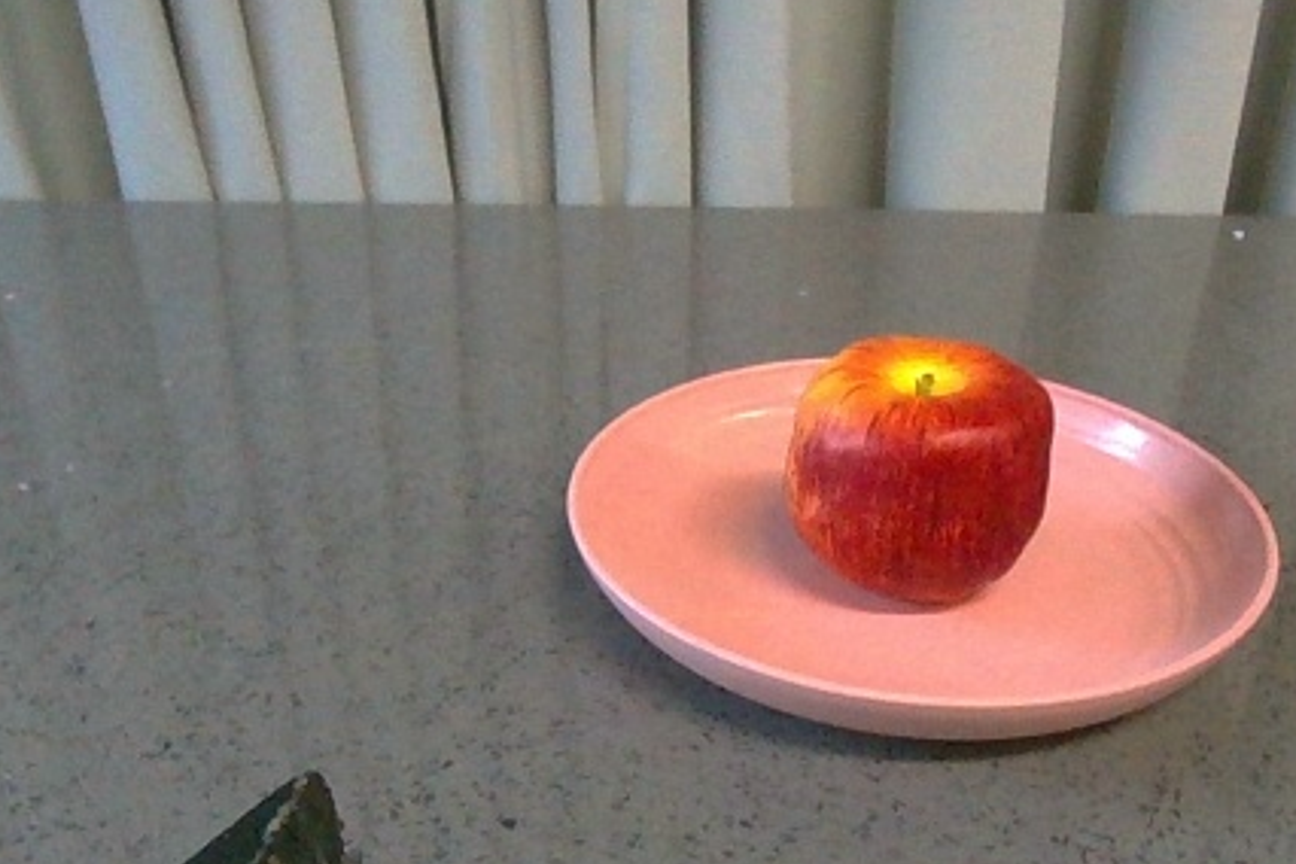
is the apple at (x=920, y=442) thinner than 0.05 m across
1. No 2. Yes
1

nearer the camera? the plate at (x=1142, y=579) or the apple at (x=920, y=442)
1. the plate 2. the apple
2

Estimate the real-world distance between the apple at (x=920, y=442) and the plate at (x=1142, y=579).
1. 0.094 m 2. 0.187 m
1

